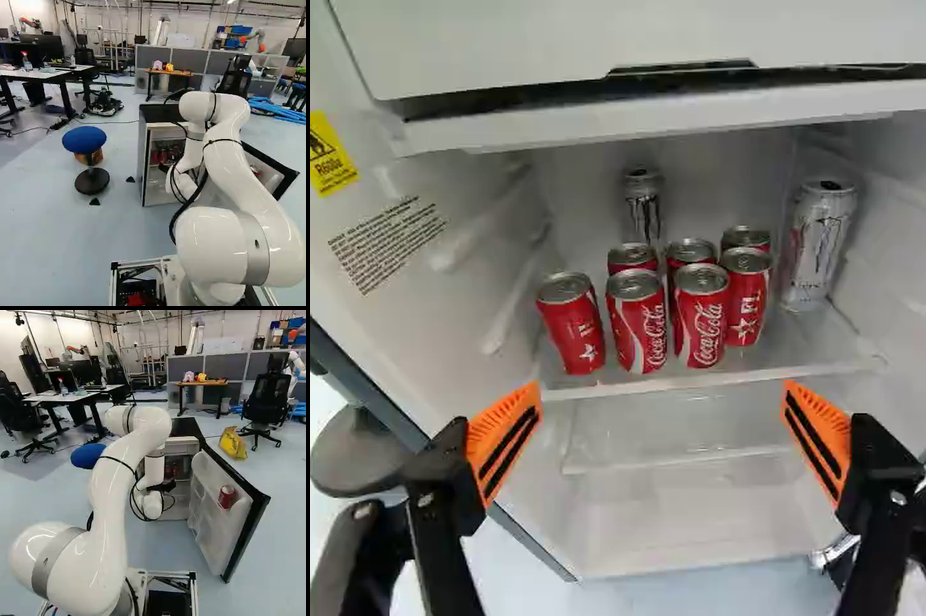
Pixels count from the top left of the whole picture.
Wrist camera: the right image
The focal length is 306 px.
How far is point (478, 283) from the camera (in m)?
0.26
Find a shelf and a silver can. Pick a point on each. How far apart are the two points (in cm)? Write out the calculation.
Shelf: pixel (679, 383), depth: about 33.0 cm
Silver can: pixel (818, 243), depth: about 33.6 cm
Difference across the image: about 21.7 cm
Depth difference = 33.6 - 33.0 = 0.6 cm
Distance = sqrt(difference across the image^2 + depth difference^2) = sqrt(21.7^2 + 0.6^2) = 21.7 cm
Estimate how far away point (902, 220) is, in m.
0.28
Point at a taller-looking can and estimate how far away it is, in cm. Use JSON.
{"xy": [641, 207], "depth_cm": 40.5}
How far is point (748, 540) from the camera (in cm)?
51.8
